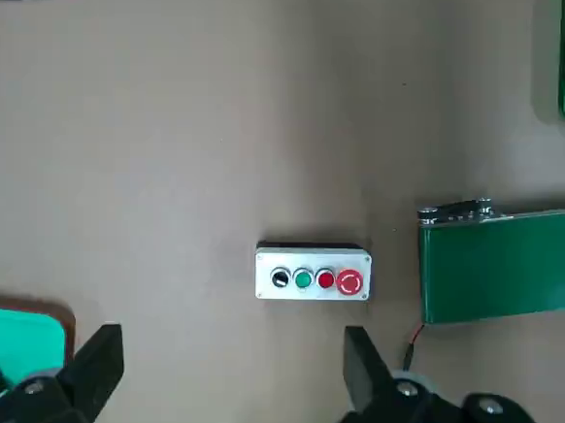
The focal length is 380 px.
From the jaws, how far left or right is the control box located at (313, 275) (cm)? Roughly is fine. 9 to the right
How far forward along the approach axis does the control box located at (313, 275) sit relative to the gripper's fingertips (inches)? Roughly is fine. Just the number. 15
